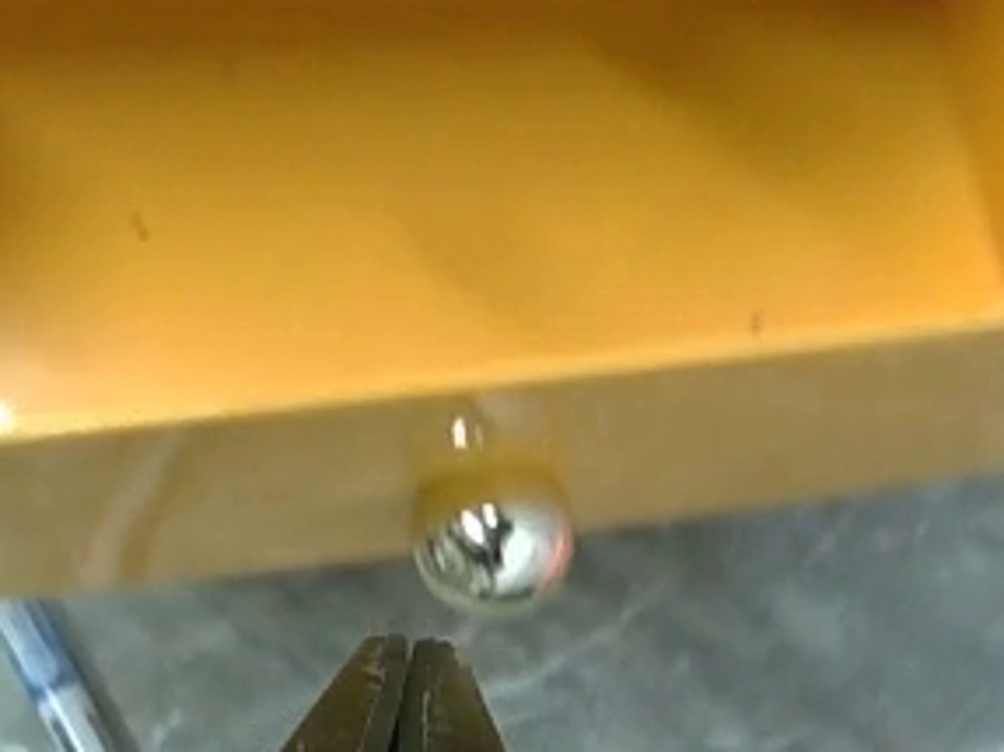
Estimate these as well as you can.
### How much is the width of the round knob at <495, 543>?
2.1cm

